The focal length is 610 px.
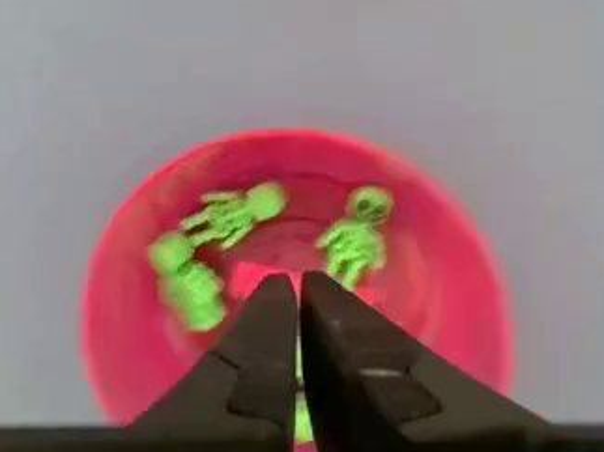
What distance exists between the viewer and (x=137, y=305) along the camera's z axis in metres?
0.194

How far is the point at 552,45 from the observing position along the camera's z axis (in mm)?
189

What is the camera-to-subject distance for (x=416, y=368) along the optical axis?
0.072m

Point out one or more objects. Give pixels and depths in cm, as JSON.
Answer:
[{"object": "green skeleton toys", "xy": [356, 232], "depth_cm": 19.1}, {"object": "pink bowl", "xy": [460, 312], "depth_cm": 18.9}]

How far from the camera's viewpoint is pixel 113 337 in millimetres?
181

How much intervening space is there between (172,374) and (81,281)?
5.0cm

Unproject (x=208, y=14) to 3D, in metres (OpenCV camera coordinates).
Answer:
(-0.031, -0.070, 0.194)

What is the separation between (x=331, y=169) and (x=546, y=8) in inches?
3.14

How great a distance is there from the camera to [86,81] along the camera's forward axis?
0.663ft

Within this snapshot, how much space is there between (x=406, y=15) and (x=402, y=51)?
11 mm

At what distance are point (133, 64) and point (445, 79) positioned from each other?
102 millimetres

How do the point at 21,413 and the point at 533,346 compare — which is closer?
the point at 533,346

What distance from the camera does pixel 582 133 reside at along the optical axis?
0.635 ft

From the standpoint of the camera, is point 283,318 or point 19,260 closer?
point 283,318

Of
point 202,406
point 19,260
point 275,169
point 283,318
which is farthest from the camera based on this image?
point 19,260

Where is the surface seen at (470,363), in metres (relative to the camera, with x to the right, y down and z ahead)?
(0.047, 0.039, 0.181)

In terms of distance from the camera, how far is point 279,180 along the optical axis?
196mm

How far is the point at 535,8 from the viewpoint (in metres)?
0.187
